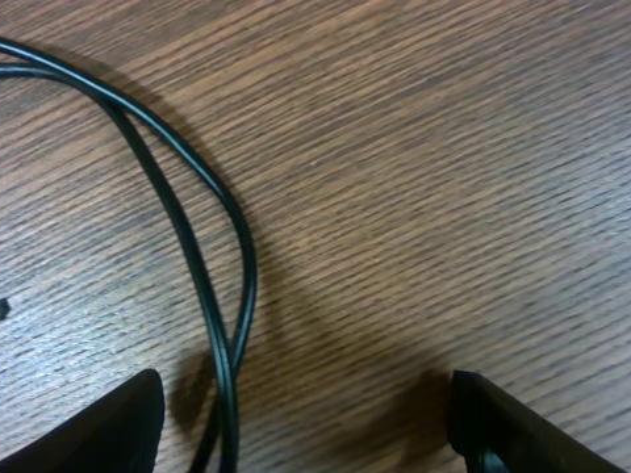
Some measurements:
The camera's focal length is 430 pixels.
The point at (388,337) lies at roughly 101 millimeters from the camera.
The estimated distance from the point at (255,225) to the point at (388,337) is 42 millimeters.
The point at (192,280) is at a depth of 104 millimeters.
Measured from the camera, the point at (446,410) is 99 millimeters away.
